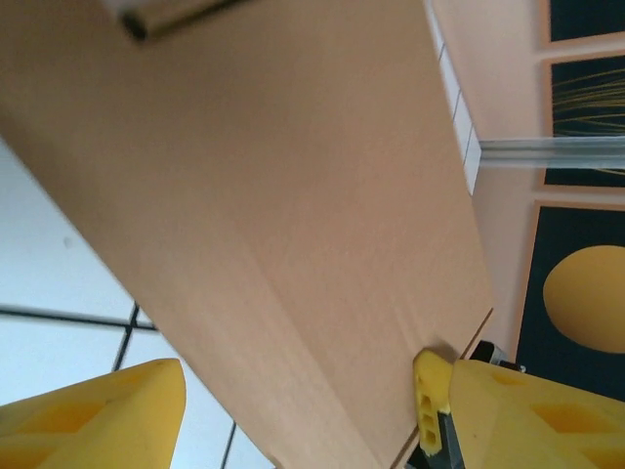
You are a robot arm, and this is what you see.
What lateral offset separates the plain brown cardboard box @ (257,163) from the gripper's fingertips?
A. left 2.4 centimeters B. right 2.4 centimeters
A. left 2.4 centimeters
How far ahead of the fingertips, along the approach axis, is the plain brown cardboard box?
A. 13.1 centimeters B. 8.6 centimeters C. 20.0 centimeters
B. 8.6 centimeters
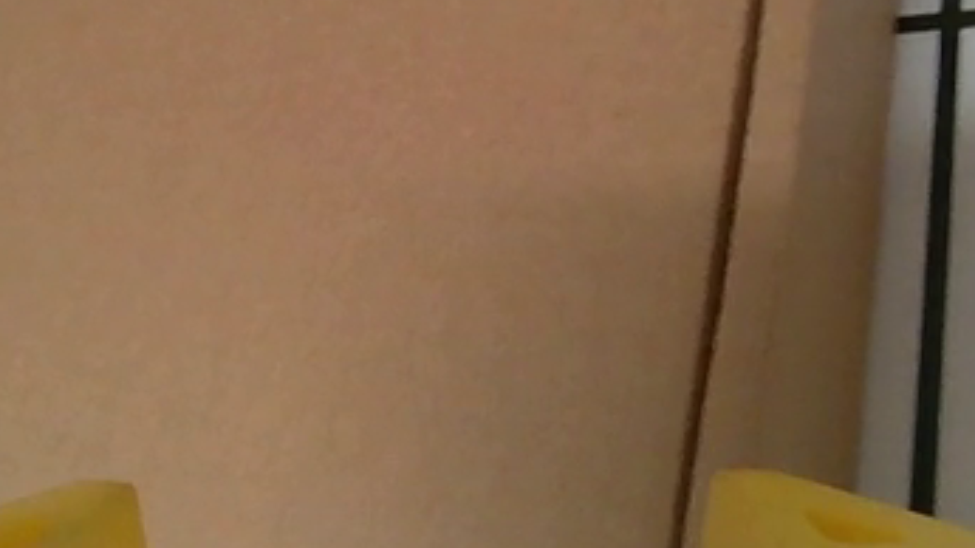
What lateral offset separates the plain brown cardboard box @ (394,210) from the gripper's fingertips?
left 0.3 centimeters
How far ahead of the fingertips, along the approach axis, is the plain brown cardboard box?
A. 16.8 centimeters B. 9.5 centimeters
B. 9.5 centimeters
